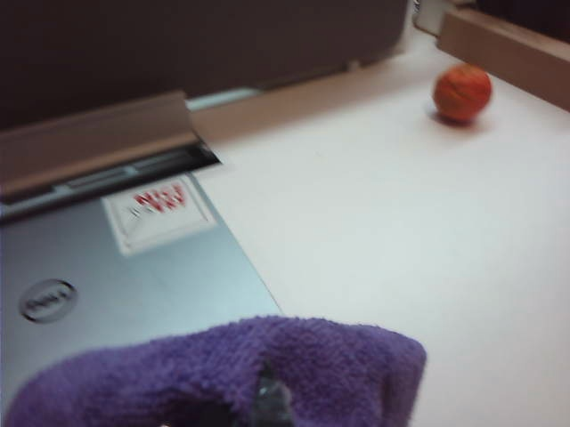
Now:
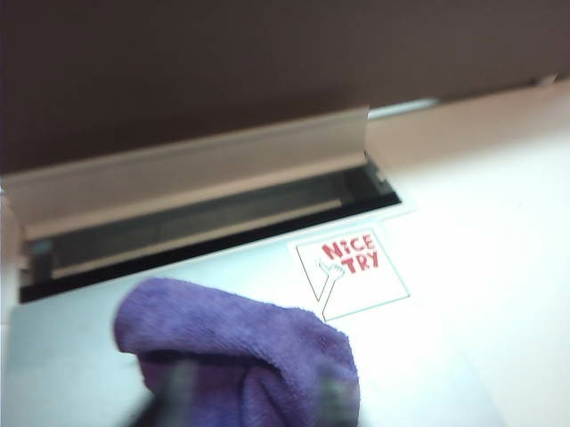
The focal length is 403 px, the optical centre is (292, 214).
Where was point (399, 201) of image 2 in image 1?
[217, 162]
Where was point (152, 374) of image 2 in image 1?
out of view
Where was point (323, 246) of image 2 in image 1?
[135, 196]
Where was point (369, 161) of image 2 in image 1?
[199, 139]
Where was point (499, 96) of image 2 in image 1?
[316, 82]
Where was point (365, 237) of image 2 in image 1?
[175, 185]
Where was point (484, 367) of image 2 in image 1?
[272, 266]
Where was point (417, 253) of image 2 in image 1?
[228, 197]
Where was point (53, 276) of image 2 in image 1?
out of view
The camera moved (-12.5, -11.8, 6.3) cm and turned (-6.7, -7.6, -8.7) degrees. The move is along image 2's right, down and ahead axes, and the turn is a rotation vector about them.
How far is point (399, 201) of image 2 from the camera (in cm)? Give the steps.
Match in image 1: (217, 162)
Lens distortion: small
With the camera's turn undone = (217, 162) rotated by (6.7, 7.6, 8.7) degrees = (282, 107)
Parallax in x = 282 - 399 = -117 px
Pixels from centre = 282 - 292 = -10 px
Depth = (focal length * move right - pixels from centre * move ahead) / parallax = (403 * (-12.5) - (-10) * 6.3) / (-117) = (-5037.5 - (-63)) / (-117) = -4974.5 / (-117) = 42.5 cm
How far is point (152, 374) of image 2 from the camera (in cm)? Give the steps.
Match in image 1: out of view, so can't triangulate
Estimated depth: about 25.7 cm
